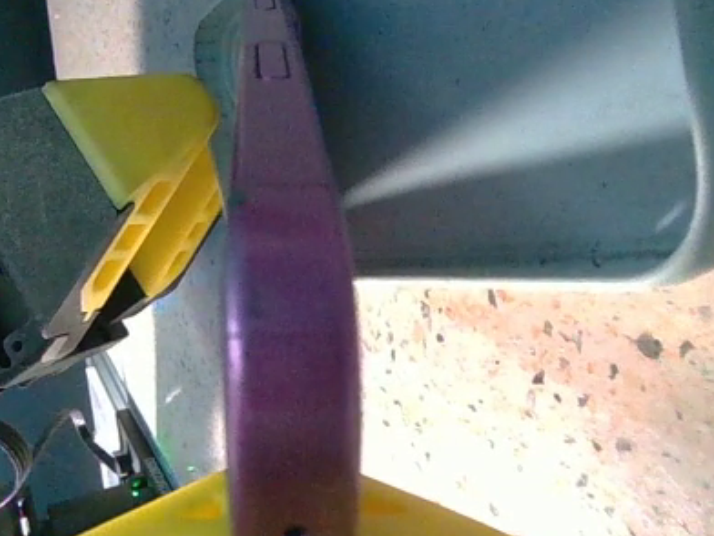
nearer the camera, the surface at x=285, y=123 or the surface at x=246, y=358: The surface at x=246, y=358.
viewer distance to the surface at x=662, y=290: 3.7 in.
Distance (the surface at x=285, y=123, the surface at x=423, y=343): 3.3 in.
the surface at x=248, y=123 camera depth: 2.7 in.
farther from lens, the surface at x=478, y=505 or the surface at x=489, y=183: The surface at x=478, y=505.
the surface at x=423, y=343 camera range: 5.7 in.
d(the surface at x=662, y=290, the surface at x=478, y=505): 2.5 in.
